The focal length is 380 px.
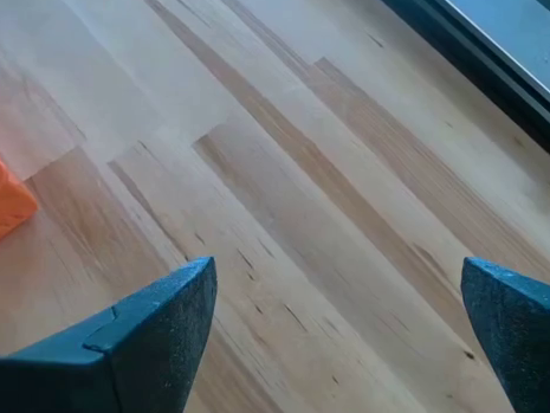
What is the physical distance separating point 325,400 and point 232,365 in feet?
0.180

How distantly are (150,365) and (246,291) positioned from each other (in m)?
0.154

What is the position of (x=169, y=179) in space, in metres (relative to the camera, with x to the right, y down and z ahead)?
(-0.064, -0.017, 0.245)

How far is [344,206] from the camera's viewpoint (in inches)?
9.49

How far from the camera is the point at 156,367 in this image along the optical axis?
75 millimetres

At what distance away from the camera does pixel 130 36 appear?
27.5cm

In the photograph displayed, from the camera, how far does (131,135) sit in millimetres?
253

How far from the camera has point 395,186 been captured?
9.65 inches

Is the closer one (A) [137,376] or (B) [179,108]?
(A) [137,376]

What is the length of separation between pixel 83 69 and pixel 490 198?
28.5cm

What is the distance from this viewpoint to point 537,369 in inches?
2.87

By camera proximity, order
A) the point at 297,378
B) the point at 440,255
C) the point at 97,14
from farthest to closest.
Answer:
the point at 97,14, the point at 440,255, the point at 297,378

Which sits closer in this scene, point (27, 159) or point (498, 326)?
point (498, 326)

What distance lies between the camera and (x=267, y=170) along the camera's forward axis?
24.7 cm

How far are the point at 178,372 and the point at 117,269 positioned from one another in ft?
0.524

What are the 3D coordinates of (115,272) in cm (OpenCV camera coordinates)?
(-9.1, 3.8, 22.8)

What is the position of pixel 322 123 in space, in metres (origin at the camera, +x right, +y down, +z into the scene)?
(0.032, -0.056, 0.258)

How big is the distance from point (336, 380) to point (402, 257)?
0.082 m

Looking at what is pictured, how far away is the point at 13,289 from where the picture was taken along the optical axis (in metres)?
0.224

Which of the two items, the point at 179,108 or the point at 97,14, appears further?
the point at 97,14

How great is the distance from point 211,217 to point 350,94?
127mm

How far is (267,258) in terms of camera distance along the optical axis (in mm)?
231

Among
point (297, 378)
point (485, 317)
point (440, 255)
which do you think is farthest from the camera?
point (440, 255)
